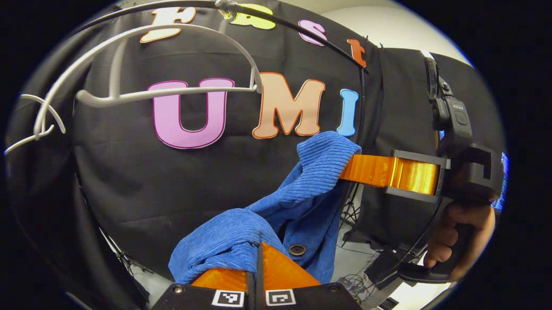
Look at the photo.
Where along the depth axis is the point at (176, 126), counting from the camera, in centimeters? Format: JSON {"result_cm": 48.6}
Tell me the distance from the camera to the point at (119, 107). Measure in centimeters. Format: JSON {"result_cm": 36.5}
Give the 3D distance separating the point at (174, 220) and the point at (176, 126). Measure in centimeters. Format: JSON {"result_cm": 41.1}
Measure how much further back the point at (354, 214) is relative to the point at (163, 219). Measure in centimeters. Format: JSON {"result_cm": 77.6}
